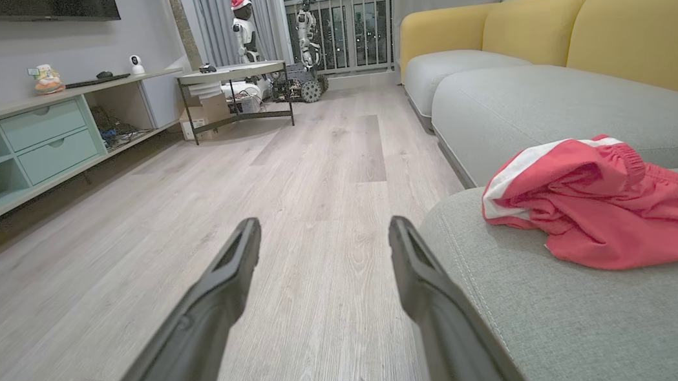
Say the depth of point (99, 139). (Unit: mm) about 1636 millimeters
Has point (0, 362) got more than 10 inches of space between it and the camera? yes
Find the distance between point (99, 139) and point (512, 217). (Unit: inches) about 77.0 inches
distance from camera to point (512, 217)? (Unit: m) about 0.408 meters
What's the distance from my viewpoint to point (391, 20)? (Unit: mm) about 3497 millimeters
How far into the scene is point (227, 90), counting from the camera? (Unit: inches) about 106.1 inches
